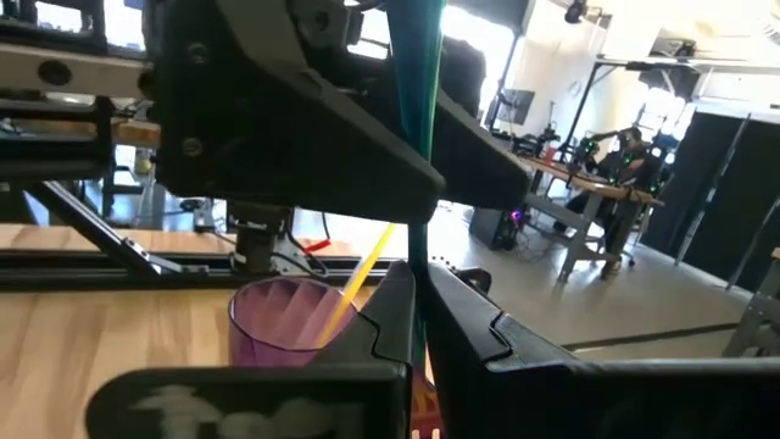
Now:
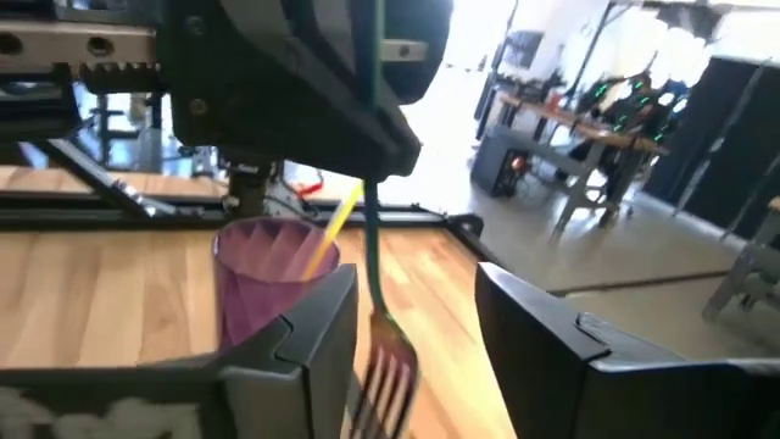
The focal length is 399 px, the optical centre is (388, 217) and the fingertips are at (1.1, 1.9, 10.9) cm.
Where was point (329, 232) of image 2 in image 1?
[348, 290]
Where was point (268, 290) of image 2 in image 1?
[285, 356]
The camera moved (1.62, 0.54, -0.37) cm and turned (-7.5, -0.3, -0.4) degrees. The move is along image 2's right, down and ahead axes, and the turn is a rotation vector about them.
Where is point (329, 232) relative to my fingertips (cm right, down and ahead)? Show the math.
In image 1: (348, 290)
Lens distortion: small
Without the rotation = (348, 290) rotated by (7.5, 0.3, 0.4) degrees = (350, 237)
Parallax in x = 350 - 329 = 21 px
Pixels from centre = 350 - 388 = -38 px
Depth = (focal length * move right - pixels from centre * move ahead) / parallax = (399 * 1.62 - (-38) * (-0.37)) / 21 = (646.38 - 14.06) / 21 = 632.32 / 21 = 30.1 cm
Right of the camera = (x - centre x) * depth / focal length = (329 - 388) * 30.1 / 399 = -4.5 cm
Down from the camera = (y - centre y) * depth / focal length = (232 - 217) * 30.1 / 399 = 1.1 cm
Offset = (right, down, depth) - fingertips = (-4.5, 1.1, 30.1) - (1.1, 1.9, 10.9) = (-5.6, -0.8, 19.2) cm
Would the fingertips close on that exact spot? no
